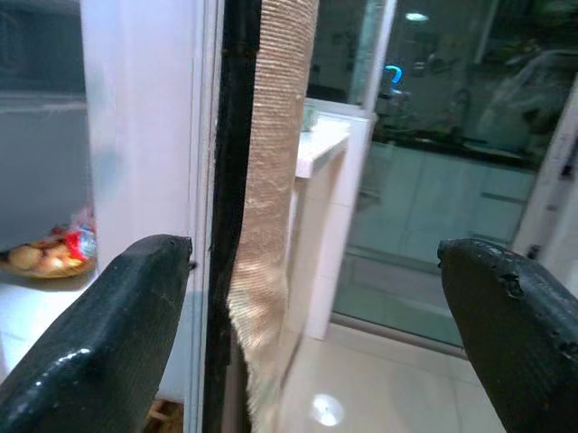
<question>what's the gap in depth from the point at column 526, row 388 to the point at column 307, row 306
[millimetres]</question>
<answer>The camera's distance to the point at column 307, row 306 is greater than its distance to the point at column 526, row 388 by 1091 mm.</answer>
<question>Estimate the camera's range to the point at column 336, row 223. [millimetres]</question>
<answer>The estimated depth of the point at column 336, row 223 from the camera is 1104 mm.</answer>
<question>Compute the depth of the point at column 339, row 258 in camera coordinates. [millimetres]</question>
<answer>The point at column 339, row 258 appears at a camera distance of 1127 mm.</answer>
<question>What's the camera depth reading for the point at column 489, row 250 in millimetres?</question>
<answer>The camera is separated from the point at column 489, row 250 by 82 mm.</answer>
<question>How far is the point at column 324, row 409 from where the picture was taken in millimetres?</question>
<answer>The point at column 324, row 409 is at a depth of 987 mm.</answer>
<question>Estimate depth: the point at column 142, row 373. [millimetres]</question>
<answer>Measured from the camera, the point at column 142, row 373 is 67 mm away.</answer>
